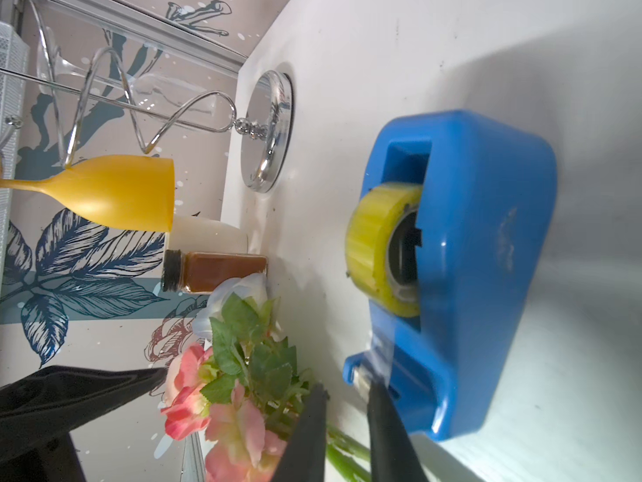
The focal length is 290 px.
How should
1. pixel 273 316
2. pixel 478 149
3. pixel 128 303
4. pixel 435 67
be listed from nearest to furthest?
1. pixel 478 149
2. pixel 435 67
3. pixel 273 316
4. pixel 128 303

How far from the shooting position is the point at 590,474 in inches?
3.49

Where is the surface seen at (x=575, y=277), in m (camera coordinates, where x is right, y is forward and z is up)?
(0.088, 0.095, -0.012)

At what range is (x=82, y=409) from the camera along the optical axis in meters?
0.15

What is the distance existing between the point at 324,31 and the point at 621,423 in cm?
32.8

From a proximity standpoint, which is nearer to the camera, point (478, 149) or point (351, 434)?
point (478, 149)

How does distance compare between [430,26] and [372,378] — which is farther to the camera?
[430,26]

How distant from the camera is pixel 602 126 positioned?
0.09 meters

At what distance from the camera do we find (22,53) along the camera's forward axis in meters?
0.49

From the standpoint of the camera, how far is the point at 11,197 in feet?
1.73

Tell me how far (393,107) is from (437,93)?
36 mm

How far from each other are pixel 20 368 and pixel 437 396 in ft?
2.58

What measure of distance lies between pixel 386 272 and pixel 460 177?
0.120 ft

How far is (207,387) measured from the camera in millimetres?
289

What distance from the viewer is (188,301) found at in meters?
0.71

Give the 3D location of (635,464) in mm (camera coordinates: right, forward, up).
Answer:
(92, 80, -61)

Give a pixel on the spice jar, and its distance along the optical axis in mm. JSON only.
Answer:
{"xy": [220, 271], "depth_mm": 339}

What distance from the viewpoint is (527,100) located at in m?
0.11
